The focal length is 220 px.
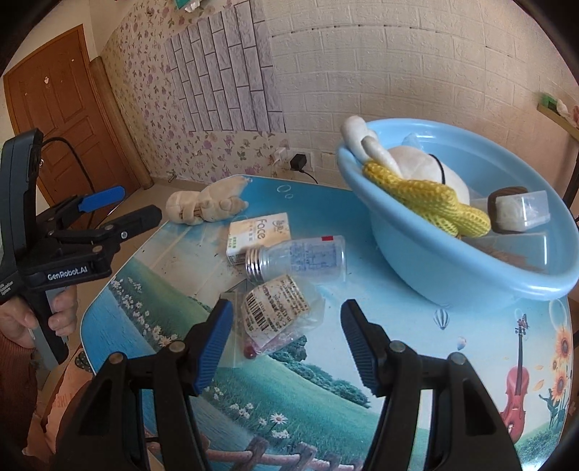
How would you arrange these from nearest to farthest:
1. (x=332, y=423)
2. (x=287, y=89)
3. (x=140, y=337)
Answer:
(x=332, y=423) < (x=140, y=337) < (x=287, y=89)

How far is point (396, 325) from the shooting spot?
148mm

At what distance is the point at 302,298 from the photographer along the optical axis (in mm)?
138

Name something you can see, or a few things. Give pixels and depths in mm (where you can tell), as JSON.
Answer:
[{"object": "clear labelled bag", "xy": [279, 312]}, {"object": "beige plush toy", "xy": [203, 205], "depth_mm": 243}, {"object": "blue basin", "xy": [434, 268], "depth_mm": 114}, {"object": "clear plastic bottle", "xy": [297, 259]}, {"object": "table", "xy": [326, 399], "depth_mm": 120}, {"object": "wooden door", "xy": [62, 120]}]

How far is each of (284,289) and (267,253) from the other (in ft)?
0.140

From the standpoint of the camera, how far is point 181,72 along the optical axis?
765 mm

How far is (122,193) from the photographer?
196 mm

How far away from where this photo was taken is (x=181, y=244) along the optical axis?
25.8cm

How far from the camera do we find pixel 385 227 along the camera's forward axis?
141mm

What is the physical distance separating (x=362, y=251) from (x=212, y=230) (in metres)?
0.177

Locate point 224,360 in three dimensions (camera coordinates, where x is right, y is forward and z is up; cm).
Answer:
(-4.8, 14.9, -8.8)

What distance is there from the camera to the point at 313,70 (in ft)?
1.809

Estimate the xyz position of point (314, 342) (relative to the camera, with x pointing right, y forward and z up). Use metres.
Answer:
(0.020, 0.152, -0.072)

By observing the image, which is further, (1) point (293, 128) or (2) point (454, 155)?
(1) point (293, 128)

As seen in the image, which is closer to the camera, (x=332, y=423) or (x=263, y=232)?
(x=332, y=423)

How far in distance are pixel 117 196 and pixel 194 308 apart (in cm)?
15.4

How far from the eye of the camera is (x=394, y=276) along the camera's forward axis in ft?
0.588

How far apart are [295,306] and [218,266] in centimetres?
11.7
